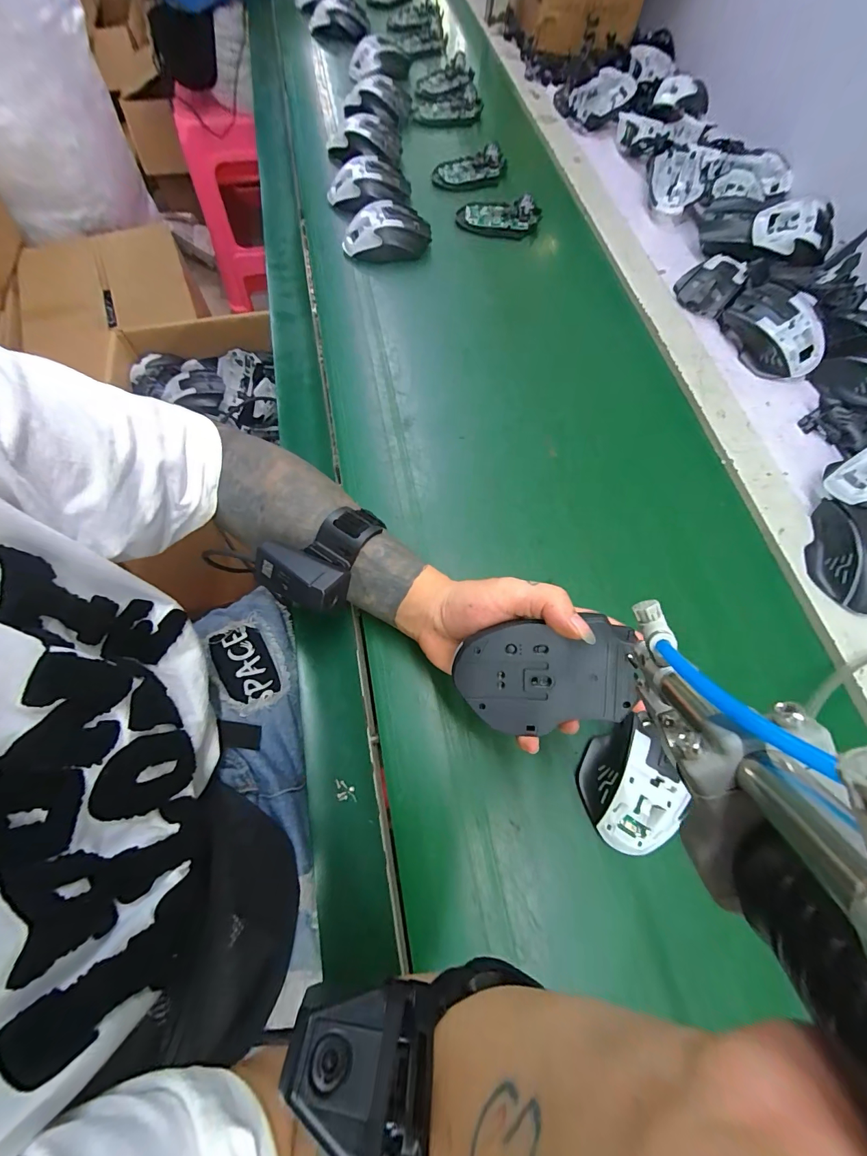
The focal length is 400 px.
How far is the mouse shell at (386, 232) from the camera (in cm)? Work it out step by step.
Endpoints: (343, 236), (431, 236)
Physical size: about 11.7 cm
Apparent size = 431 - 343 = 88 px
Distance = focal length * physical size / apparent size = 400 * 11.7 / 88 = 53.2 cm
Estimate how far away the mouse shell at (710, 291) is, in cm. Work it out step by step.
Endpoints: (734, 259), (686, 310)
Physical size: about 8.9 cm
Apparent size = sqrt((734 - 686)^2 + (310 - 259)^2) = 70 px
Distance = focal length * physical size / apparent size = 400 * 8.9 / 70 = 50.9 cm
